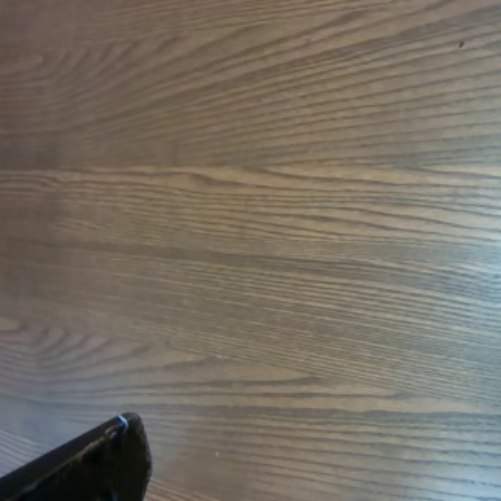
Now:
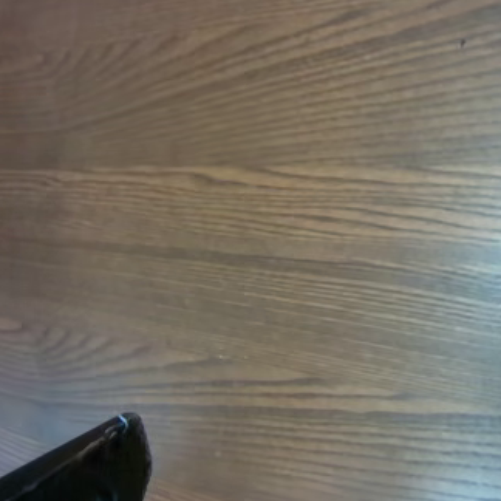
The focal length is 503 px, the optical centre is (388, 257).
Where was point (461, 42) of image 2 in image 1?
[460, 43]
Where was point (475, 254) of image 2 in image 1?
[473, 253]
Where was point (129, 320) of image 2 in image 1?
[127, 320]
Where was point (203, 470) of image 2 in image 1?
[201, 470]
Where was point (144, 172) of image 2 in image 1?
[143, 172]
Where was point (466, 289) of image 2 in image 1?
[464, 289]
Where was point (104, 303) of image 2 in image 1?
[103, 303]
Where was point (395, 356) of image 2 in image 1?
[393, 355]
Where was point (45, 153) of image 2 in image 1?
[44, 154]
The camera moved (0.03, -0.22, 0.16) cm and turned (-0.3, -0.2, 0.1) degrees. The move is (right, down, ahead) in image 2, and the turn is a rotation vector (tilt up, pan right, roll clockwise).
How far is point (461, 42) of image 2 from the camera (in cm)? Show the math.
In image 1: (460, 43)
Lens distortion: small
Without the rotation = (460, 43) rotated by (0.3, 0.2, -0.1) degrees = (462, 40)
Parallax in y = 40 - 42 = -2 px, too small to triangulate
Estimated depth ≈ 35.0 cm
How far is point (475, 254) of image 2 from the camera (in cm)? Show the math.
In image 1: (473, 253)
Lens distortion: small
Without the rotation = (473, 253) rotated by (0.3, 0.2, -0.1) degrees = (475, 250)
Parallax in y = 250 - 254 = -4 px, too small to triangulate
Estimated depth ≈ 34.5 cm
